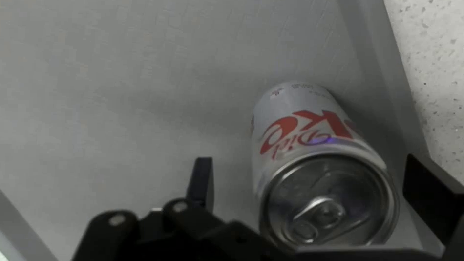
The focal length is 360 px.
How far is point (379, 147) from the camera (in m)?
0.239
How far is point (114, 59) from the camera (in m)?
0.223
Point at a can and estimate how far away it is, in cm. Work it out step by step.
Pixel: (328, 202)
Edge pixels: (252, 167), (382, 159)
Size in pixels = √((382 - 252)² + (167 - 159)²) = 130 px
Physical size ≈ 5.1 cm
Depth = focal length · physical size / size in pixels = 360 · 5.1 / 130 = 14.1 cm
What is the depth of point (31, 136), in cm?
24.5
